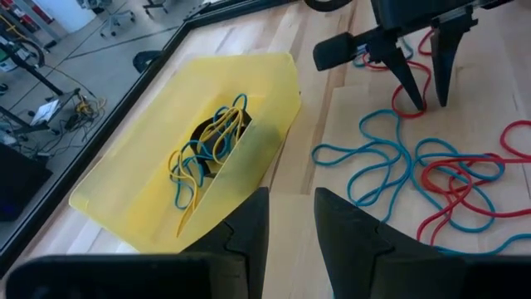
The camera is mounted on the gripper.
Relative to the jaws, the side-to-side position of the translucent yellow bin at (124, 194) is 200 millimetres to the left.
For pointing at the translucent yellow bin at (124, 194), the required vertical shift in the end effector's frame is down.
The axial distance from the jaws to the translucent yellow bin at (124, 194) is 215 millimetres.
